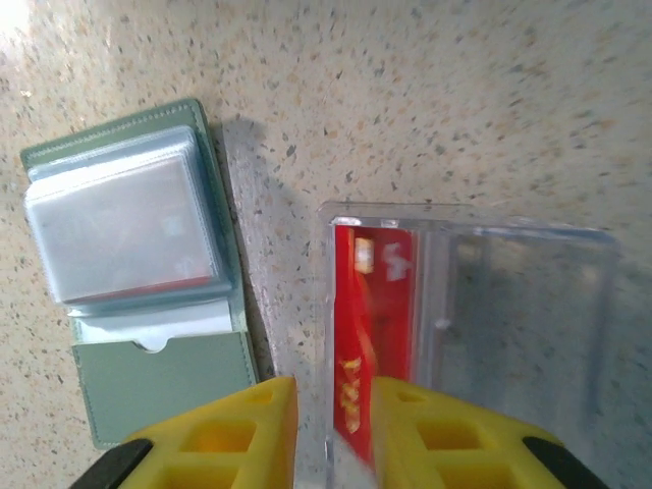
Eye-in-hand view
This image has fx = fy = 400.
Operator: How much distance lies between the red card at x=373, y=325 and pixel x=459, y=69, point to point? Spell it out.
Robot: Nine centimetres.
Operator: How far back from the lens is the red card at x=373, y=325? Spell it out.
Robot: Twelve centimetres.
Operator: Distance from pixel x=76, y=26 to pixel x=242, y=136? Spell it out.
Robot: Ten centimetres.
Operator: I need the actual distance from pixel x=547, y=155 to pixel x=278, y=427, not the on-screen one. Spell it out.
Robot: Twelve centimetres.
